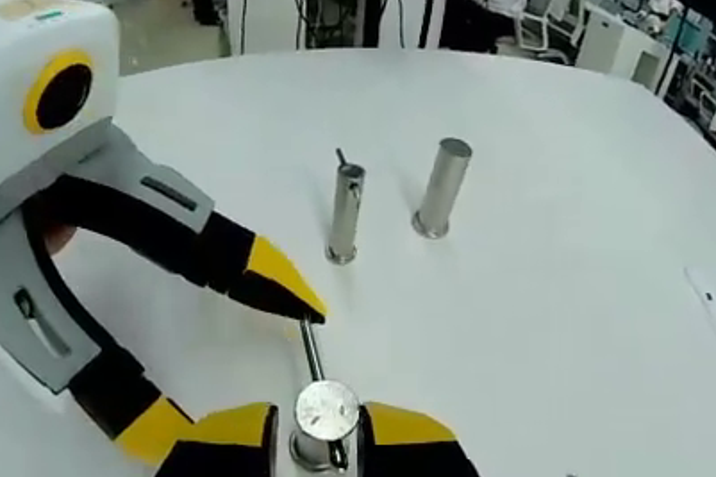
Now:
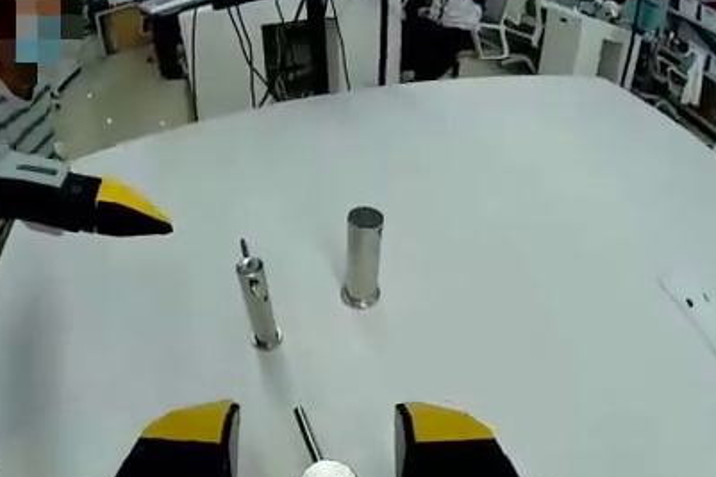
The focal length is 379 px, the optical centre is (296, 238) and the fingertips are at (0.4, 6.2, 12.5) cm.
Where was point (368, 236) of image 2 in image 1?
[456, 165]
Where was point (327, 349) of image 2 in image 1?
[395, 271]
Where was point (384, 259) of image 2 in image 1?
[460, 195]
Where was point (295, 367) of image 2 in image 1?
[364, 284]
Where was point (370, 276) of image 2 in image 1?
[445, 207]
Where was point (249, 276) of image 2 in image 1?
[350, 179]
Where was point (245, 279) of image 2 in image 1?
[345, 181]
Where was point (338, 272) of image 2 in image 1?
[412, 199]
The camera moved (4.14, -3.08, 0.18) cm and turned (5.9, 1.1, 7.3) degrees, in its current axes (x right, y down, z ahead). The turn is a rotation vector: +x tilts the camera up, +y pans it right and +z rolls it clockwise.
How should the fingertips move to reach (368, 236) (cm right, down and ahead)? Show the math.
Match in image 1: (456, 165)
Lens distortion: too large to triangulate
Estimated depth ≈ 20.0 cm
Right of the camera = (x - centre x) × depth / focal length = (368 - 296) × 20.0 / 379 = 3.8 cm
Down from the camera = (y - centre y) × depth / focal length = (236 - 238) × 20.0 / 379 = -0.1 cm
From the fingertips = (right, down, depth) - fingertips = (3.8, -0.1, 20.0) - (0.4, 6.2, 12.5) = (3.4, -6.3, 7.5) cm
Between the fingers? no
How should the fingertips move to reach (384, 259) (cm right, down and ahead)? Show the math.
Match in image 1: (460, 195)
Lens distortion: too large to triangulate
Estimated depth ≈ 26.6 cm
Right of the camera = (x - centre x) × depth / focal length = (384 - 296) × 26.6 / 379 = 6.2 cm
Down from the camera = (y - centre y) × depth / focal length = (259 - 238) × 26.6 / 379 = 1.5 cm
From the fingertips = (right, down, depth) - fingertips = (6.2, 1.5, 26.6) - (0.4, 6.2, 12.5) = (5.8, -4.7, 14.1) cm
Between the fingers? no
